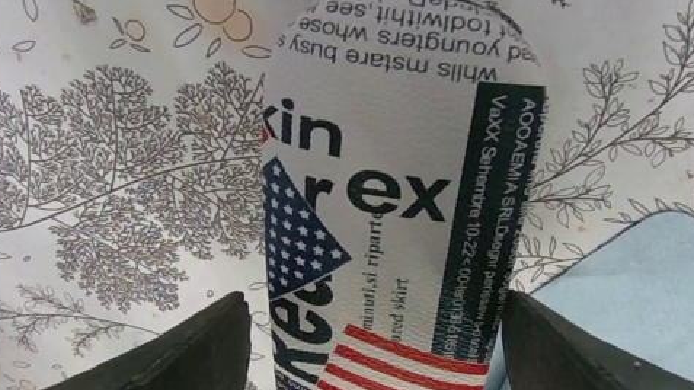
(1) What forward distance along the tool axis separates the fingertips from the light blue cloth located at [667, 294]?
Solution: 0.011 meters
(2) How far is the light blue cloth located at [667, 294] displaced sideways from the gripper fingers?
Solution: right: 0.085 meters
